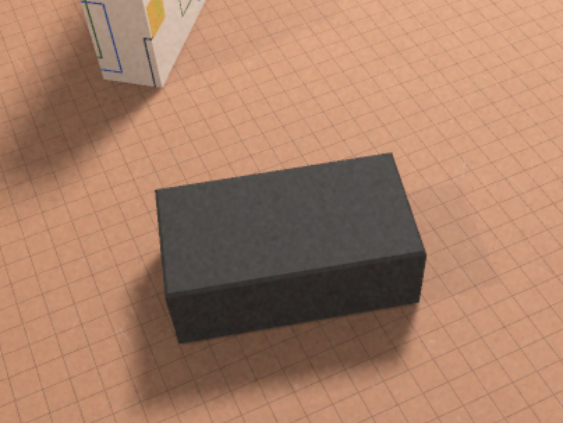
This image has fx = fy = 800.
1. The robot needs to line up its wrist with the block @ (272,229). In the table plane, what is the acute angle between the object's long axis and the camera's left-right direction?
9°
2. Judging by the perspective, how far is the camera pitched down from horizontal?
51°
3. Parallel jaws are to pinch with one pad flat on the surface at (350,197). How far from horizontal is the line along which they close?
90°
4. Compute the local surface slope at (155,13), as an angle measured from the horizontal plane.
90°
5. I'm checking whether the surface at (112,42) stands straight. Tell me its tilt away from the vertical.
0°
